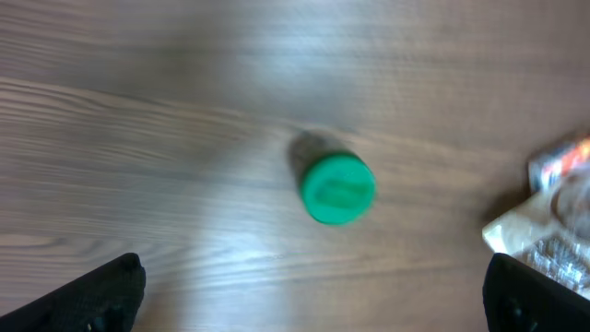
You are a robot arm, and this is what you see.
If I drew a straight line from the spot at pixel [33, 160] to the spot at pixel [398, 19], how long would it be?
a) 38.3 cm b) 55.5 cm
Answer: a
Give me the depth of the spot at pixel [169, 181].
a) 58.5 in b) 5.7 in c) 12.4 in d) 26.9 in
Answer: c
